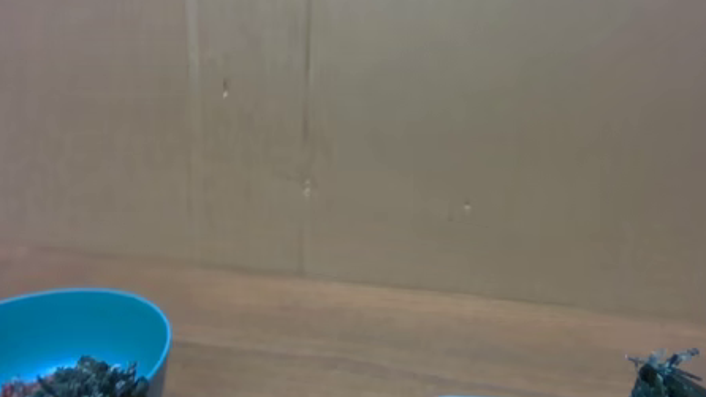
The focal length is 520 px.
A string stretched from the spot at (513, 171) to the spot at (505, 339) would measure 18.4 cm.
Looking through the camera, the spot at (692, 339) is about 54.1 cm away.
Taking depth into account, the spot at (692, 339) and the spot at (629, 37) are 33.6 cm apart.
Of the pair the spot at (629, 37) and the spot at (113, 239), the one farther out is the spot at (113, 239).
